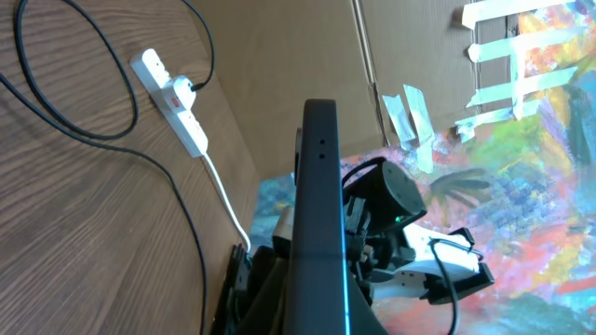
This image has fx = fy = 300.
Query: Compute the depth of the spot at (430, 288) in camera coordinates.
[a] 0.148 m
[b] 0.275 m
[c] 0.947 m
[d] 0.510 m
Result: d
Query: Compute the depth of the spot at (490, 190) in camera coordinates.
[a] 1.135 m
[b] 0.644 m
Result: a
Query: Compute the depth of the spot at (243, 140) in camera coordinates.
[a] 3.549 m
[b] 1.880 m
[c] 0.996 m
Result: c
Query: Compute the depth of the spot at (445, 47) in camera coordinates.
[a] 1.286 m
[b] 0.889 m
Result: b
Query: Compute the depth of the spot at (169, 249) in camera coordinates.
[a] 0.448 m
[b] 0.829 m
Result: a
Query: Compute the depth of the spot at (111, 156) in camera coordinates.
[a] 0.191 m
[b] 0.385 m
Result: b
